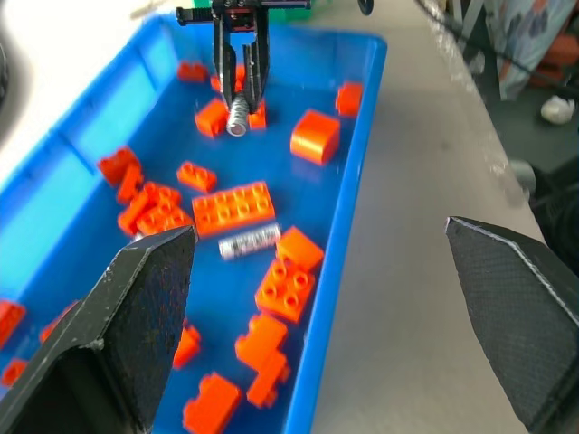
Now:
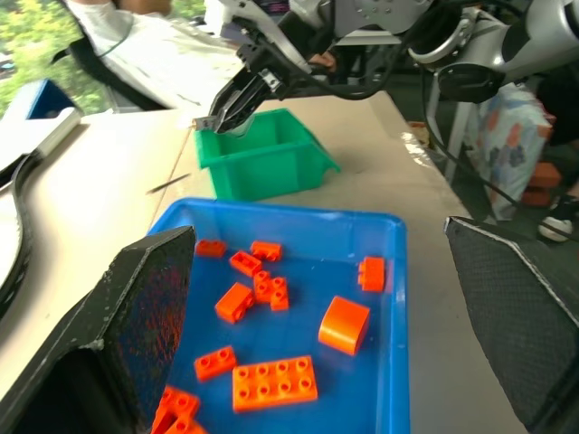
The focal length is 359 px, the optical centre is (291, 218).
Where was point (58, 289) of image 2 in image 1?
[42, 106]
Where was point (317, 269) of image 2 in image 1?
[297, 95]
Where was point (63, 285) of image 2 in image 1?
[47, 102]
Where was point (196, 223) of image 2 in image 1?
[176, 41]
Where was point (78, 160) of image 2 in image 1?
out of view
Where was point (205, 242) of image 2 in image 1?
[187, 66]
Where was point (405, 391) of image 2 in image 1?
[359, 180]
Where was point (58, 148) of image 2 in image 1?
out of view
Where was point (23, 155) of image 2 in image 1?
out of view
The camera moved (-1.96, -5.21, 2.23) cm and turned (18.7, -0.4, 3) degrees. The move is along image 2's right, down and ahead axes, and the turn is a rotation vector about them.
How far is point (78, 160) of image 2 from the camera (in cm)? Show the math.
Match in image 1: out of view, so can't triangulate
Estimated depth: about 55.6 cm
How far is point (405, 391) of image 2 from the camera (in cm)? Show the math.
Match in image 1: (359, 180)
Lens distortion: small
Without the rotation = (359, 180) rotated by (-18.7, 0.4, -3) degrees = (364, 295)
Shift in y = 295 - 391 = -96 px
Pixels from centre = 295 - 218 = 77 px
Depth = (focal length * move down - pixels from centre * move ahead) / shift = (359 * (-5.21) - 77 * 2.23) / (-96) = (-1870.39 - 171.71) / (-96) = -2042.1 / (-96) = 21.3 cm
